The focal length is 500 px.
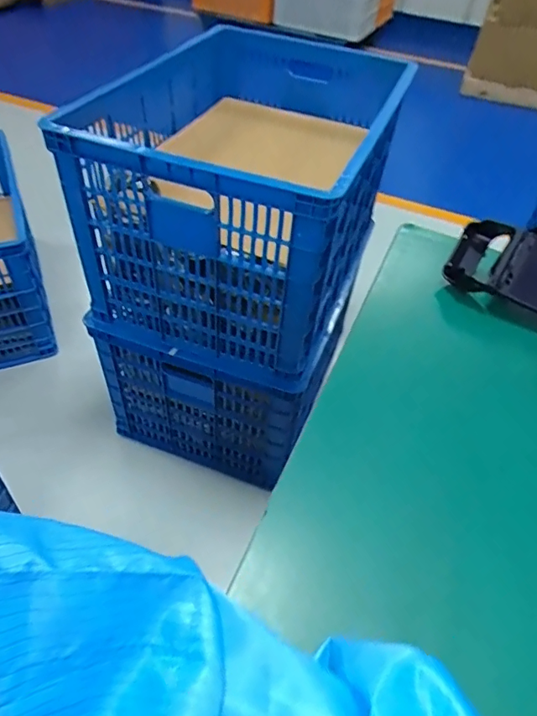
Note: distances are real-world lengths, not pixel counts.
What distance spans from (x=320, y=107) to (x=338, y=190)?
627mm

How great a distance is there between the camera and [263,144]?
3.726 feet

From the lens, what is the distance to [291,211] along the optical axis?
66.6cm

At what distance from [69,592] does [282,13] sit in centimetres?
266.1

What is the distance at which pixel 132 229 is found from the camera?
820 mm

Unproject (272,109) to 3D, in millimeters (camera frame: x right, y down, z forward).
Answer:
(8, -545, 1089)

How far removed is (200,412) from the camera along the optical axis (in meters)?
1.115

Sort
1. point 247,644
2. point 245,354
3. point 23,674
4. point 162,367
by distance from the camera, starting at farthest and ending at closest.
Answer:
1. point 162,367
2. point 245,354
3. point 247,644
4. point 23,674

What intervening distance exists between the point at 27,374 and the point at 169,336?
74.7 centimetres

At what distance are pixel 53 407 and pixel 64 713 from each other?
1.449 metres

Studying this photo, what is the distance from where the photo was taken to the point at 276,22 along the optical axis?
2.275 metres

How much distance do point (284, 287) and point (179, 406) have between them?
0.485 meters

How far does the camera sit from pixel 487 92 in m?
2.463

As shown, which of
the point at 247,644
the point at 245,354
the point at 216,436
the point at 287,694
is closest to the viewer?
the point at 287,694

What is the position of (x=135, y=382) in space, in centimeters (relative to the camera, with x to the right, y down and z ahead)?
(-30.8, 5.7, 115.4)

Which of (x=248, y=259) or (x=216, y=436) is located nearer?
(x=248, y=259)

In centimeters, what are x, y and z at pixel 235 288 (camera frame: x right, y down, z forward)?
(-5.5, -11.5, 82.9)

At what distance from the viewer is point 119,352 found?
3.465ft

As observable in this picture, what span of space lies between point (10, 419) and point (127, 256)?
0.937 metres

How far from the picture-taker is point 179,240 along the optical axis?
0.781 m

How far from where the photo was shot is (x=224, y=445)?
1183 millimetres

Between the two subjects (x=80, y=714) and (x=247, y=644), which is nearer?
(x=80, y=714)

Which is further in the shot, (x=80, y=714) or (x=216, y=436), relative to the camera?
(x=216, y=436)
